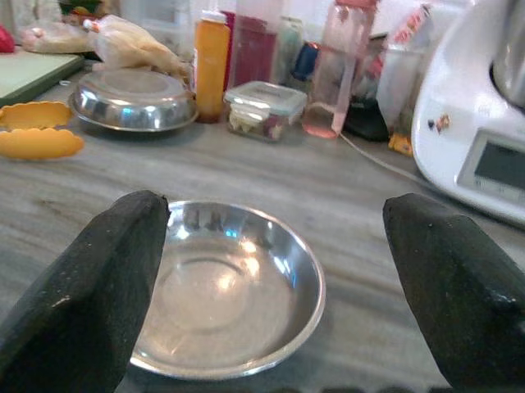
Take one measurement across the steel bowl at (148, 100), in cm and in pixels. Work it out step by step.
Physical size ≈ 16.7 cm
Edges: (70, 100), (194, 100)
Apparent size = 194 - 70 = 124 px
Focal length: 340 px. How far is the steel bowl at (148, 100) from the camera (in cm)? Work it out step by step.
Depth = focal length * physical size / apparent size = 340 * 16.7 / 124 = 45.8 cm
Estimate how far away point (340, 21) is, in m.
0.52
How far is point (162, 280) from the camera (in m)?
0.25
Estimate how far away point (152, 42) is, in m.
0.56
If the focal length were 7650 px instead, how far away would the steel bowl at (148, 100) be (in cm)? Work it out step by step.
Depth = focal length * physical size / apparent size = 7650 * 16.7 / 124 = 1030.3 cm
